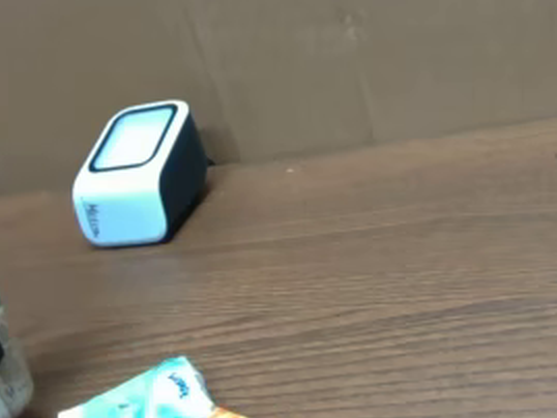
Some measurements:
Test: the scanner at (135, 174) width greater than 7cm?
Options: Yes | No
Yes
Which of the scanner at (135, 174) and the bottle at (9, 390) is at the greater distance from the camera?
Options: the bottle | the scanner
the scanner
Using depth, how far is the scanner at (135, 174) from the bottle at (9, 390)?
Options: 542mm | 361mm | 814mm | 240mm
240mm
